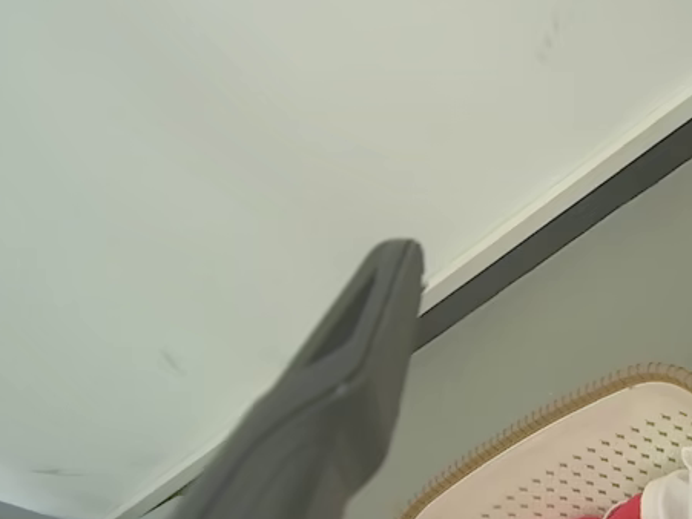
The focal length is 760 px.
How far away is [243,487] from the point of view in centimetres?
7.9

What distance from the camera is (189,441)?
1.061 m

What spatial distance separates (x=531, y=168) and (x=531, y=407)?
23.8 centimetres

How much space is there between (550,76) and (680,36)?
0.414 feet

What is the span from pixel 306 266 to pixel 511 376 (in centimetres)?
24.7

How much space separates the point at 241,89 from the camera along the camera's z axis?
71.9 centimetres

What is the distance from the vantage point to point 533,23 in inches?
25.43

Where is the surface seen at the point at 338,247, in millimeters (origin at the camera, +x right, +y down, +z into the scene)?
(-5, -13, 830)

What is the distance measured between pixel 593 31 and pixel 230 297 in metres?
0.476

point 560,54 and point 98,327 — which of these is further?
point 98,327

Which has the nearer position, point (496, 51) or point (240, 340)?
point (496, 51)

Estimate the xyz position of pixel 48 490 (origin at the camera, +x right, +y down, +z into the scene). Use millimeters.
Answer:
(-364, 295, 1132)

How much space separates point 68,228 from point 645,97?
0.569 meters

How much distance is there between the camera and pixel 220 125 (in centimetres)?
74.6

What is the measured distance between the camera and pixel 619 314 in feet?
2.268

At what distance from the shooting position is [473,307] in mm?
870

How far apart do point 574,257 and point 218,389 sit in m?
0.458

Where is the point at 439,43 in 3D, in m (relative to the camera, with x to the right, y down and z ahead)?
(0.079, -0.190, 0.668)

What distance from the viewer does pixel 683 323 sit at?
2.039 ft

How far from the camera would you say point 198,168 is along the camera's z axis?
780mm
